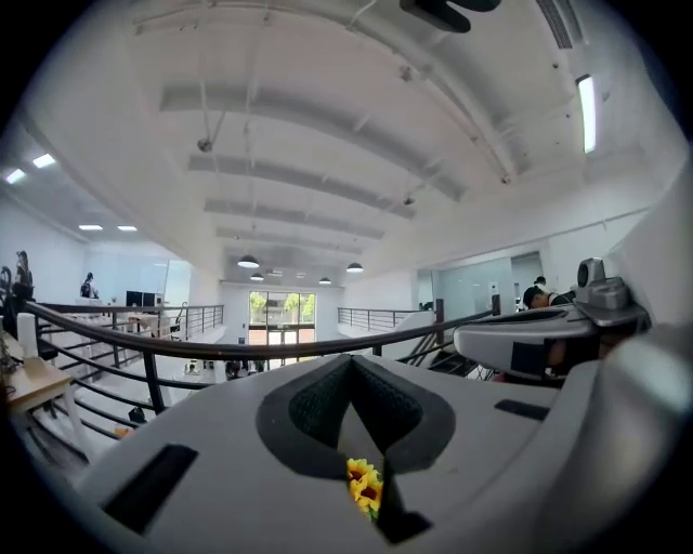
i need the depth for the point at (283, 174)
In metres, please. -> The camera is 2.892 metres from the point at (283, 174).
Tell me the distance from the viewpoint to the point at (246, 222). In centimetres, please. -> Roughly 421.7 centimetres from the viewpoint.
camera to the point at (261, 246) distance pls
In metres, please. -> 5.633 metres or so.
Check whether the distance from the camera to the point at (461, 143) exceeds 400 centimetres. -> No
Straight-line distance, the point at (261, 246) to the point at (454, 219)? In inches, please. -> Around 245.9 inches.
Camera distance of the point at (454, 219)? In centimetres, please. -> Somewhere near 363.8 centimetres.
